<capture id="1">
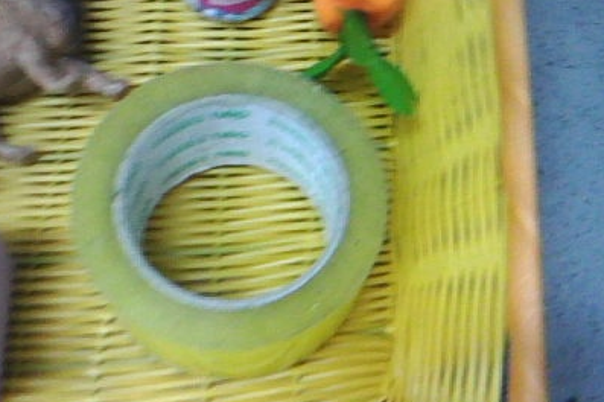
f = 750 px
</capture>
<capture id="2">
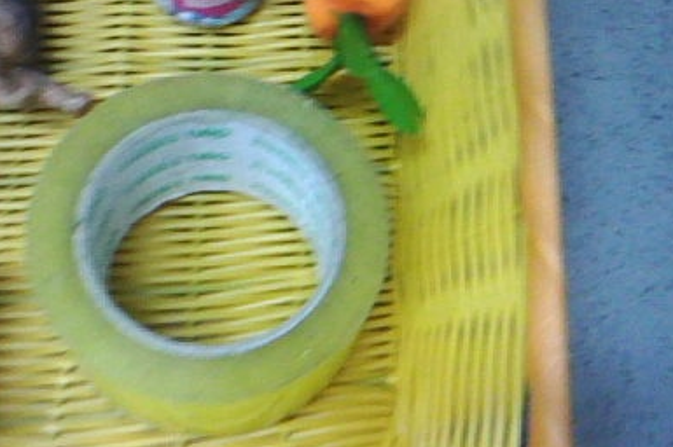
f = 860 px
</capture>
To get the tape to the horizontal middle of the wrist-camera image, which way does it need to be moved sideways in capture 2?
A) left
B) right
B)
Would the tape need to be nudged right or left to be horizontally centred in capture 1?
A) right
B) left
A)
